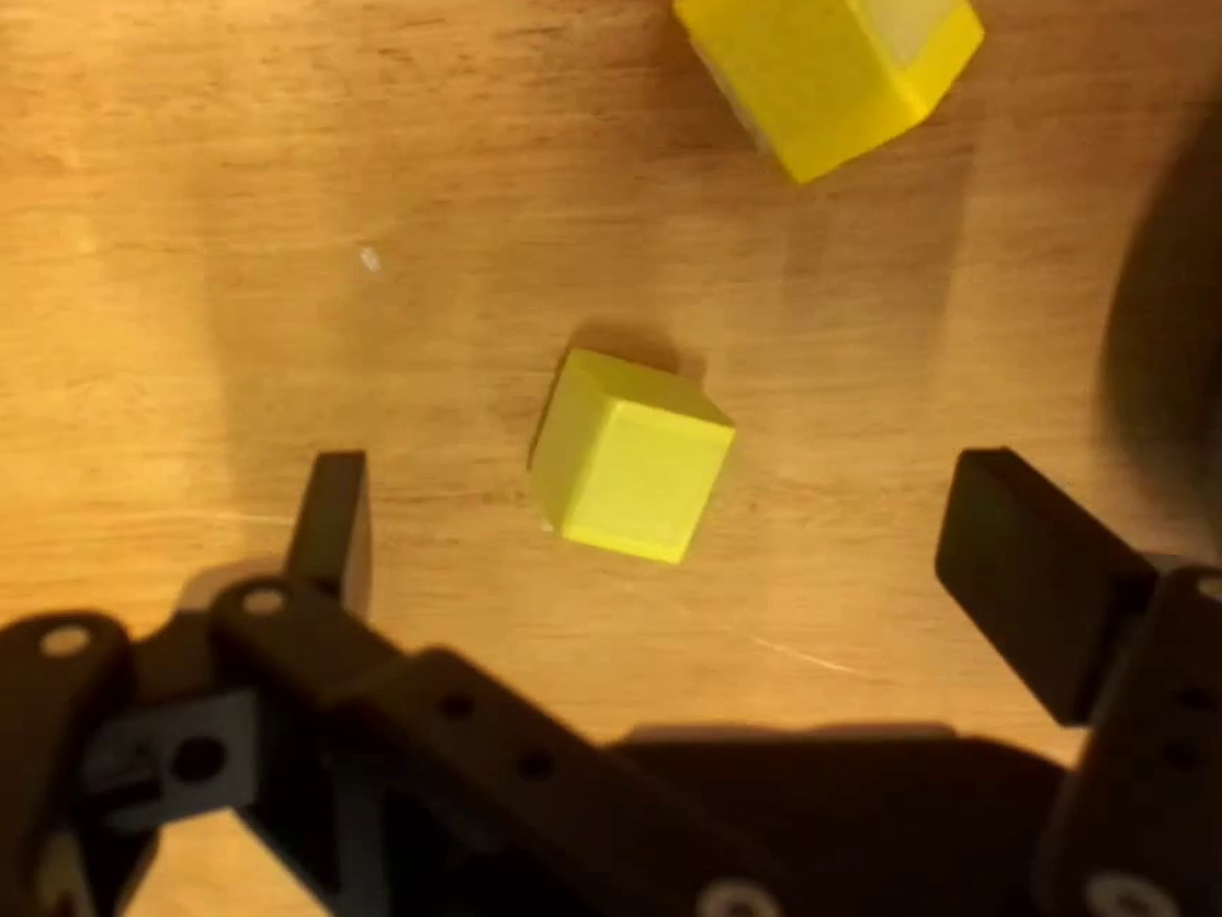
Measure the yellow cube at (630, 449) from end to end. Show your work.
Actual span: about 4.2 cm
Endpoints: (598, 548), (657, 369)
Span in the image = sqrt((657 - 598)^2 + (548 - 369)^2) = 188 px
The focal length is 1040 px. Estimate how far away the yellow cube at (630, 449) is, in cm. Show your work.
Distance from the camera = focal length * actual span / span in the image = 1040 * 4.2 / 188 = 23.2 cm
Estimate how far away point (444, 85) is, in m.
0.21
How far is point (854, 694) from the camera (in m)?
0.27
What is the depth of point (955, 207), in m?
0.22
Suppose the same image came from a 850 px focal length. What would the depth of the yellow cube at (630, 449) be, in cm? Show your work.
Distance from the camera = focal length * actual span / span in the image = 850 * 4.2 / 188 = 19.0 cm
